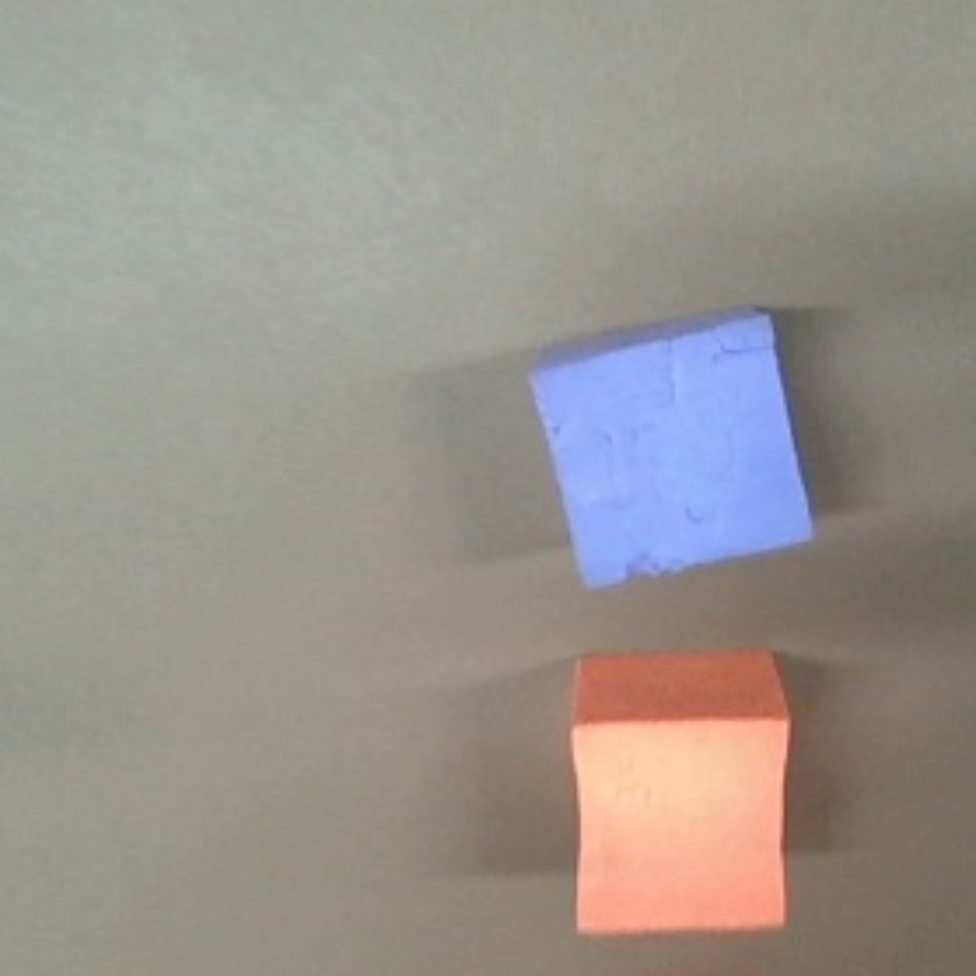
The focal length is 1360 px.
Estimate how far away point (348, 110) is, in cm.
37.8
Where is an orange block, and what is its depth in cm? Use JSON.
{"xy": [673, 732], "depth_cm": 37.1}
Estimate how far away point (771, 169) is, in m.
0.385
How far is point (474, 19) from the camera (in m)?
0.373
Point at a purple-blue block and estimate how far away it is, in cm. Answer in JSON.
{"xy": [666, 418], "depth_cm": 34.5}
